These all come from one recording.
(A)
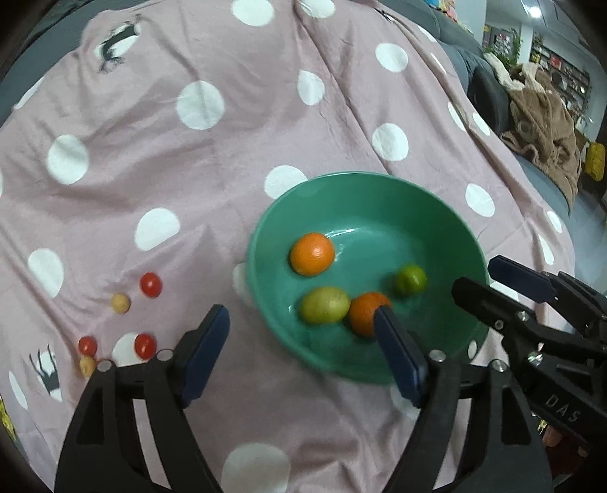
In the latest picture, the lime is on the right.
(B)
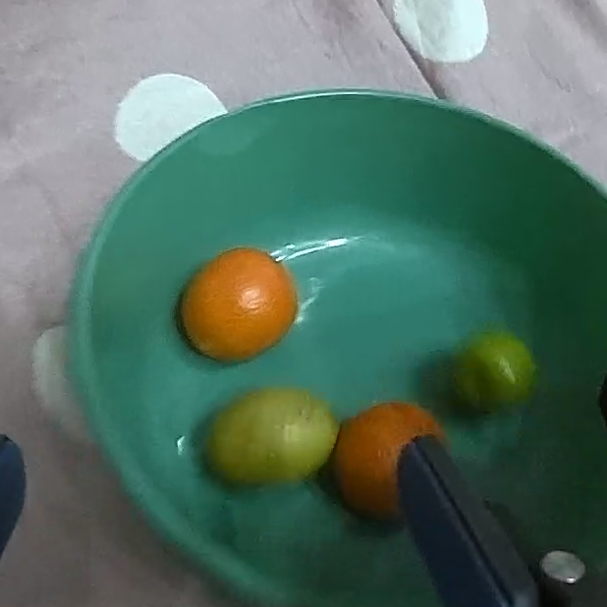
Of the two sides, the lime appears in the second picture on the right.
